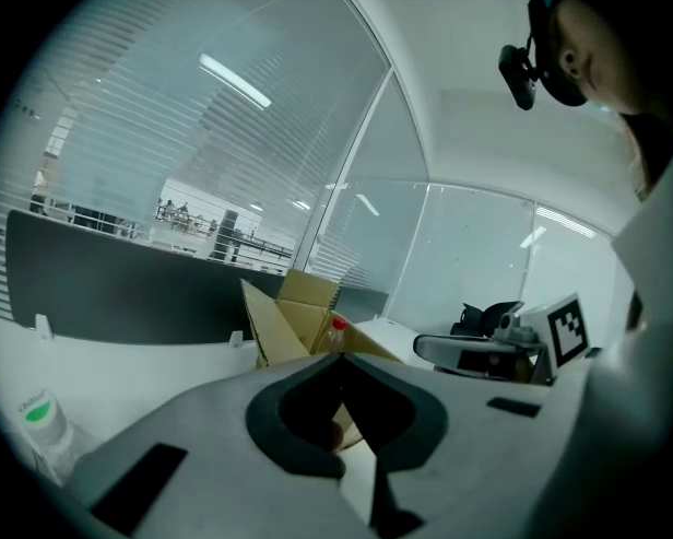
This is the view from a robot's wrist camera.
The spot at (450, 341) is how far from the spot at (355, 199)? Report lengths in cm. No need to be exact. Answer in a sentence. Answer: The actual distance between the spot at (355, 199) and the spot at (450, 341) is close to 74 centimetres.
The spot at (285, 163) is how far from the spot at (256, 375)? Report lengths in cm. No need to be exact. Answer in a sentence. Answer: The actual distance between the spot at (256, 375) and the spot at (285, 163) is close to 58 centimetres.
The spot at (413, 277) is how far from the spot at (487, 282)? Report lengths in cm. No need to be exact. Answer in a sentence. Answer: The actual distance between the spot at (487, 282) and the spot at (413, 277) is close to 71 centimetres.
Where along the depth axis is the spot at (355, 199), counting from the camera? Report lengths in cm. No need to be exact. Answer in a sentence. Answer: The range from the camera to the spot at (355, 199) is 75 centimetres.
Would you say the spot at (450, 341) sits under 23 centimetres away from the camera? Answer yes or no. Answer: yes
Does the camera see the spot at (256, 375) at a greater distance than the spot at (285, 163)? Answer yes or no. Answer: no
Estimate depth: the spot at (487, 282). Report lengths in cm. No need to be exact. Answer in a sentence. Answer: The spot at (487, 282) sits 117 centimetres from the camera.
